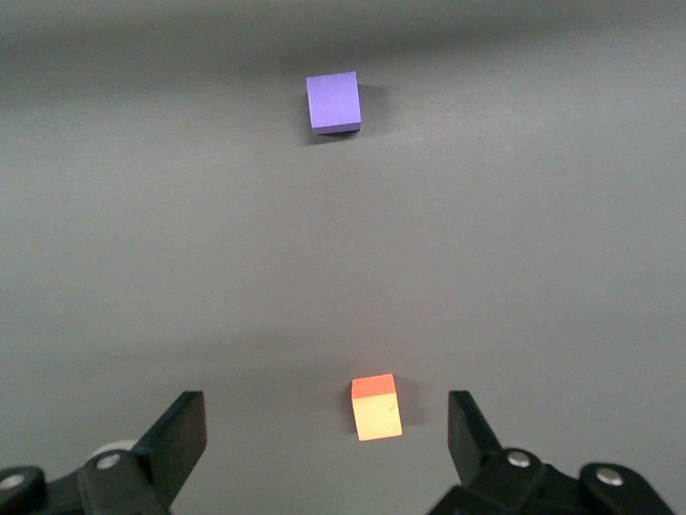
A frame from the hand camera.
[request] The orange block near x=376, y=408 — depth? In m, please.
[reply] 0.570 metres.
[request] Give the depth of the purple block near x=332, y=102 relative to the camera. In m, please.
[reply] 0.512 metres.
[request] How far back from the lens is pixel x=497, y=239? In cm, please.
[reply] 58.4 centimetres.
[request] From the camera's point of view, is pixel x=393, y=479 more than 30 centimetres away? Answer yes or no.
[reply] Yes.
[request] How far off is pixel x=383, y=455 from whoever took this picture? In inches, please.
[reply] 25.2 inches.
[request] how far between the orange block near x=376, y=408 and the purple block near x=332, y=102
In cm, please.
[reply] 40.7 centimetres.
